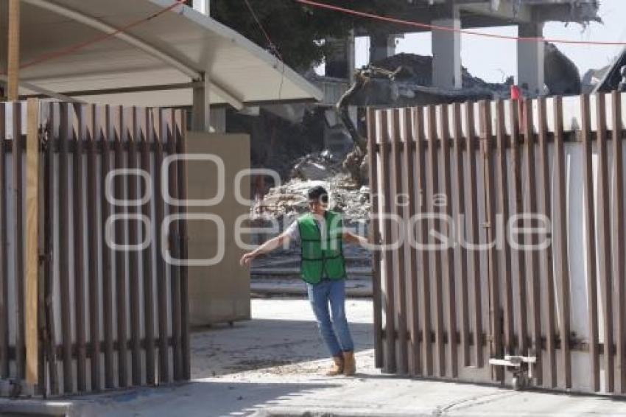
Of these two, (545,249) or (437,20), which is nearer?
(545,249)

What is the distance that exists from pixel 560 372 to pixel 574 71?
54.0m

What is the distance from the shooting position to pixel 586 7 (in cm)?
6688

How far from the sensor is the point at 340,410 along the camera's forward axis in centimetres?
964

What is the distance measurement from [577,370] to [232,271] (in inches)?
271

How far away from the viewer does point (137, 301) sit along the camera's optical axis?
1098cm

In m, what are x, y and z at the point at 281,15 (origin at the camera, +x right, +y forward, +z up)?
(-0.87, 34.56, 5.38)

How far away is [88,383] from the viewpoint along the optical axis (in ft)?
35.0

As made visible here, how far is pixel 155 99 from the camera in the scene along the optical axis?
18.4m

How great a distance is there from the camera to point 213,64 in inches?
630

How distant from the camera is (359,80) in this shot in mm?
31203

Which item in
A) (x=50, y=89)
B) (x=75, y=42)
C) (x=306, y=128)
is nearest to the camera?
(x=75, y=42)

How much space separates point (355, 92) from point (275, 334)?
1706cm

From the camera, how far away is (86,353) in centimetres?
1063

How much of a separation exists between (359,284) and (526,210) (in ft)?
45.1

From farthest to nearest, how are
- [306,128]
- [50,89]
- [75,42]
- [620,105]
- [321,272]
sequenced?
[306,128]
[50,89]
[75,42]
[321,272]
[620,105]

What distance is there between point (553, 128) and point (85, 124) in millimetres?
3933

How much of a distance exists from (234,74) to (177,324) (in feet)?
19.2

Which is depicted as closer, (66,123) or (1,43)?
(66,123)

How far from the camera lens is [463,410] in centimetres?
948

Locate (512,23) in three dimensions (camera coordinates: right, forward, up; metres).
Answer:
(11.08, 69.06, 10.30)

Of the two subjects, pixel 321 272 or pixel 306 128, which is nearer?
pixel 321 272

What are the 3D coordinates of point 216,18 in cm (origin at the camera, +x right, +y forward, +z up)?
(-259, 3328, 508)
